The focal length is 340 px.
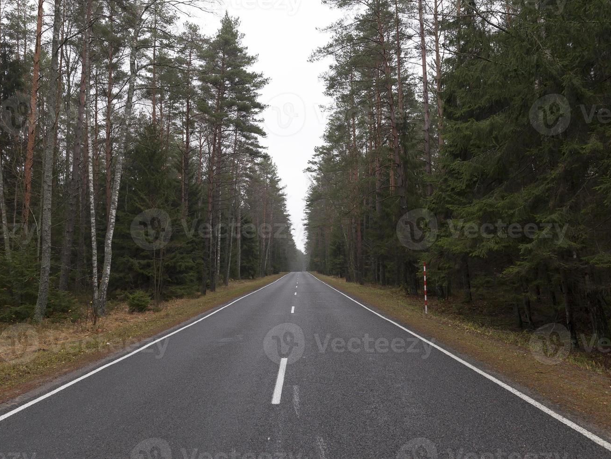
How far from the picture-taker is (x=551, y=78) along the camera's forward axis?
325 inches

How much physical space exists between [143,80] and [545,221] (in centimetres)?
1817

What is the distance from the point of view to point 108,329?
1145 cm

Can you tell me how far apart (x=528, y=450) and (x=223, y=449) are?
3098 millimetres

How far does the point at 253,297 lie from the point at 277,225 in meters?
45.5

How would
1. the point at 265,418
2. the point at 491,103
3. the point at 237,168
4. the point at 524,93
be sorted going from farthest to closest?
the point at 237,168 > the point at 491,103 > the point at 524,93 > the point at 265,418

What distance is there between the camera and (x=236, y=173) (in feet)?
105

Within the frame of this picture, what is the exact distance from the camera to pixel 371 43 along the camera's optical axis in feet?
62.1

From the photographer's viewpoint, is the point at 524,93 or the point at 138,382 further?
the point at 524,93

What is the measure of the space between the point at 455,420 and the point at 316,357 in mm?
3284

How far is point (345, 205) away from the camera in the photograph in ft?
105

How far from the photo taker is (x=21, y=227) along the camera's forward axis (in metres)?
15.0

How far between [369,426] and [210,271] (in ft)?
76.0

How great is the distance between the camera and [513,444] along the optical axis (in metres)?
3.67

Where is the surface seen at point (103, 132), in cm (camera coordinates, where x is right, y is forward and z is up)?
(-1493, 2492, 711)

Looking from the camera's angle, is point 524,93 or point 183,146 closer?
point 524,93

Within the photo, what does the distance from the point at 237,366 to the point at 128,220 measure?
52.9ft

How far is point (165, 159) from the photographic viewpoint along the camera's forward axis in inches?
787

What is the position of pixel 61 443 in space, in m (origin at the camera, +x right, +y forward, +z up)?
(-2.67, 3.68, -2.33)

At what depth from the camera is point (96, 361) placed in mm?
7120

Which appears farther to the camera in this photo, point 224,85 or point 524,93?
point 224,85

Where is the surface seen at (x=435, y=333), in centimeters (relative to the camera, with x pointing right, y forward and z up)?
(365, 983, -291)

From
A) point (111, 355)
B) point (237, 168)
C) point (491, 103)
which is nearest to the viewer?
point (111, 355)
